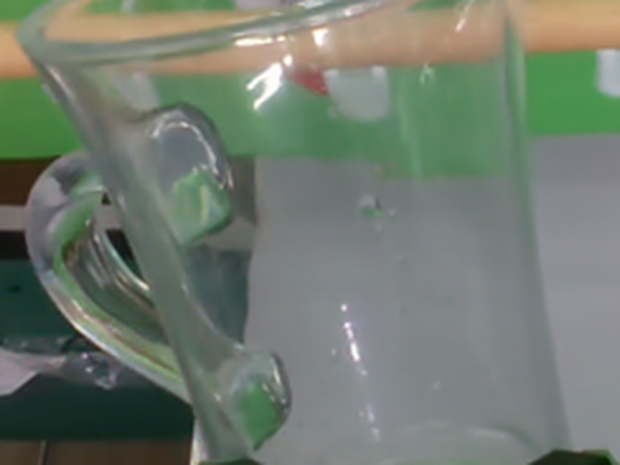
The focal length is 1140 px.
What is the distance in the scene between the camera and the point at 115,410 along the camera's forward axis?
1235 millimetres

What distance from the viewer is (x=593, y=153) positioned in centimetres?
73.5

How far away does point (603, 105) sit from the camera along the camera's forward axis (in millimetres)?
575

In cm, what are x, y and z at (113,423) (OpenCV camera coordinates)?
(-20.7, 20.1, 126.6)

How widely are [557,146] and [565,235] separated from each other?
61 mm

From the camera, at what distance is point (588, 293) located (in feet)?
2.31

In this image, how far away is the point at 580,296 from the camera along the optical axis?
704 millimetres

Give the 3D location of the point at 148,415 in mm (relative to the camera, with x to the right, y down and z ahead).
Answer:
(-167, 190, 1243)

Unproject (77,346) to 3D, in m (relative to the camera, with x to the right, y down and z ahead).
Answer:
(-0.213, 0.104, 1.099)

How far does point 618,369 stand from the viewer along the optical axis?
2.235ft

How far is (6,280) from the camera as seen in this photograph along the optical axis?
3.294ft

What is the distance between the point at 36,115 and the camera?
62.5 cm

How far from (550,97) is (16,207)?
56.4cm

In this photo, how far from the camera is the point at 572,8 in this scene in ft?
0.82

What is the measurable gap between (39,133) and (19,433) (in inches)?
29.71
